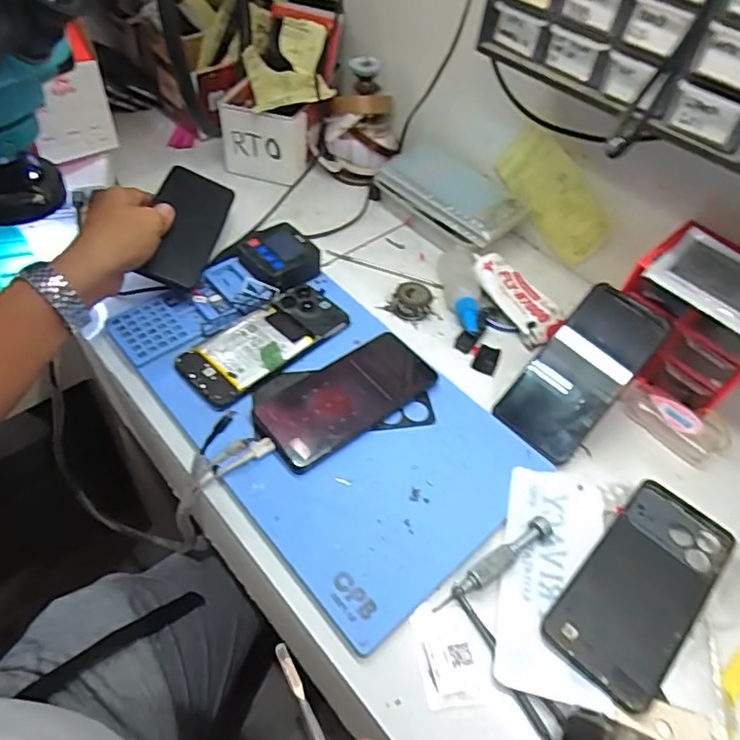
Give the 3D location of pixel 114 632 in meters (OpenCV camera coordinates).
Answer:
(-0.243, 0.249, 0.539)

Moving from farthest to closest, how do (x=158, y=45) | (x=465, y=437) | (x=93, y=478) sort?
(x=93, y=478)
(x=158, y=45)
(x=465, y=437)

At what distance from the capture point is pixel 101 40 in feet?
3.05

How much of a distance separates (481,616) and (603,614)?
3.34 inches

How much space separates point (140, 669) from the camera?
531mm

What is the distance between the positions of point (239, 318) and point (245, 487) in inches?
7.04

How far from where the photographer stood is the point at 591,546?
43.9 centimetres

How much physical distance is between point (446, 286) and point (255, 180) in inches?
12.13

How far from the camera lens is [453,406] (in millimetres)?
518

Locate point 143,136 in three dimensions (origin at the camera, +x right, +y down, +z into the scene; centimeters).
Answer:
(-34.3, -35.4, 83.2)

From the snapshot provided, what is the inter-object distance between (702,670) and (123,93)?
0.95 meters

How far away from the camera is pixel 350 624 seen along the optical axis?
1.293 ft

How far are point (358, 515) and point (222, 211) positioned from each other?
0.38 meters

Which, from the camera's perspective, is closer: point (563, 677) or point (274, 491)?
point (563, 677)

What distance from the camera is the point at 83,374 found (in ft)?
2.12

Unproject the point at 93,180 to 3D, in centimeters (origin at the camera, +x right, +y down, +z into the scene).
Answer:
(-33.7, -23.1, 66.9)

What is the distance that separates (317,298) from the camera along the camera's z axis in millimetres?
576

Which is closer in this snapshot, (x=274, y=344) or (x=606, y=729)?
(x=606, y=729)

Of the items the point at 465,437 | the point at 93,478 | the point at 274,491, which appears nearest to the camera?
the point at 274,491

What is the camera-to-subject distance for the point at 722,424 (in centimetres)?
52.6

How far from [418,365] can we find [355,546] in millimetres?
180

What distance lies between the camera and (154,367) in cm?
51.4

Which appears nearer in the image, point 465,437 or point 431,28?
point 465,437
